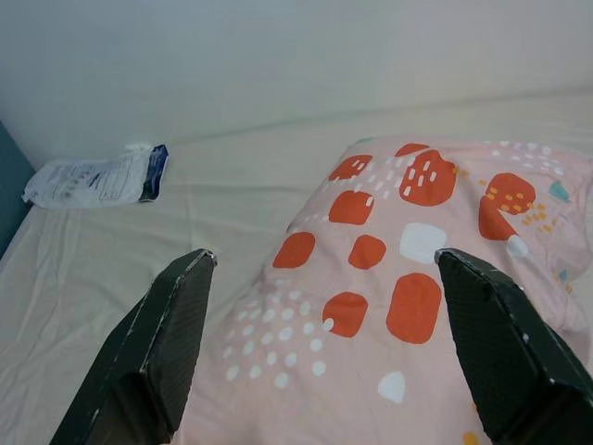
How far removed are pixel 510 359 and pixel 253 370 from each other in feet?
1.07

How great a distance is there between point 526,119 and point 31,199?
3.968ft

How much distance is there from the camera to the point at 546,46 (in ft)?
3.07

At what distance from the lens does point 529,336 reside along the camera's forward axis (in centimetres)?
7.2

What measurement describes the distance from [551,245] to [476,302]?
0.42 meters

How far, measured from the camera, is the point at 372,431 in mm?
307

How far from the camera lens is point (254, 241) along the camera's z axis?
2.297 ft

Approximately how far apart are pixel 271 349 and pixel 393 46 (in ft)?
2.56

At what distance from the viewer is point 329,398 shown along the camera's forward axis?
330 mm

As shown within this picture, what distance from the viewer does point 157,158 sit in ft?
3.02

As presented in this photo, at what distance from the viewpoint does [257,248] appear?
0.69 m

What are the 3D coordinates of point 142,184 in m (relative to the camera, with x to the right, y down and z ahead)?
(-0.372, -0.089, 0.888)

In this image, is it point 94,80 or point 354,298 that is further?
point 94,80

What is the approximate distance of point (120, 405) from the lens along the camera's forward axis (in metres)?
0.07

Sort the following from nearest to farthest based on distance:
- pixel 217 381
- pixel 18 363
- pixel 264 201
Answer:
pixel 217 381
pixel 18 363
pixel 264 201

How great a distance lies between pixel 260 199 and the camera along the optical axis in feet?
2.57

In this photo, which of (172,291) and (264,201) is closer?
(172,291)

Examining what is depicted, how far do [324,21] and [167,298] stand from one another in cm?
87.9

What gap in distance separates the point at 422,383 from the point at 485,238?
17.7 cm

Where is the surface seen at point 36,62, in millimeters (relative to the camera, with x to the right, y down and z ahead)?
(-568, -345, 809)

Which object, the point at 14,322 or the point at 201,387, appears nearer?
the point at 201,387

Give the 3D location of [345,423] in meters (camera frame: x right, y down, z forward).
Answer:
(0.037, 0.167, 0.315)

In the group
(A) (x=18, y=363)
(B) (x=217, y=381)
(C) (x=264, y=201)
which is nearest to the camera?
(B) (x=217, y=381)
